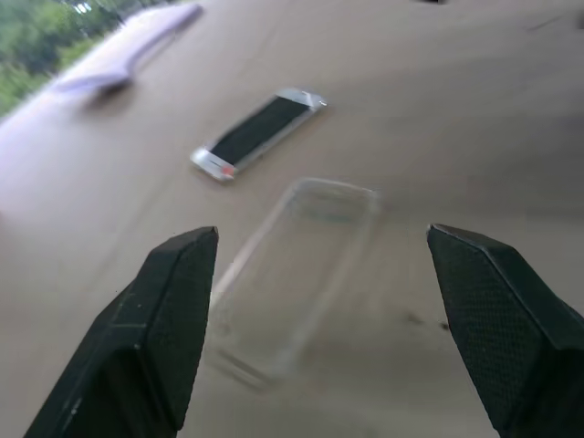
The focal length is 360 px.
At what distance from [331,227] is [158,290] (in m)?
0.15

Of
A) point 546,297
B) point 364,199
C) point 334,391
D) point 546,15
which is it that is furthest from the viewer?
point 546,15

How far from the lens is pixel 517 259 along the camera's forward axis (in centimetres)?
7.1

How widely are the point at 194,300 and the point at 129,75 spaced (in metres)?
0.45

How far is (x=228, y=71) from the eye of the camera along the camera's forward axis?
1.268ft

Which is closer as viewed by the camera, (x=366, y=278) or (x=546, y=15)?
(x=366, y=278)

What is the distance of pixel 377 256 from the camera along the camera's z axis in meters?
0.19

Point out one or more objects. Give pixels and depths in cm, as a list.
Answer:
- case (297, 268): 19.6 cm
- phone (258, 132): 28.7 cm

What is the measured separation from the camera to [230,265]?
21.0cm

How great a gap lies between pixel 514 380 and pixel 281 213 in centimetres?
17.0

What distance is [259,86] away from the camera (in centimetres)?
34.1

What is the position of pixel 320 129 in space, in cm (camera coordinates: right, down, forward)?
(2.2, -6.8, 27.1)

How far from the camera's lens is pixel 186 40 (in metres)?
0.51

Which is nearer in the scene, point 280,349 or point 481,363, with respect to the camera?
point 481,363

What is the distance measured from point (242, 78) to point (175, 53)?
18.5cm

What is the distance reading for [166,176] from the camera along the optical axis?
292mm

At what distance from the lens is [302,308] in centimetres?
18.0

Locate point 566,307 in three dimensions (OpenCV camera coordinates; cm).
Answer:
(4.7, 1.5, 6.1)
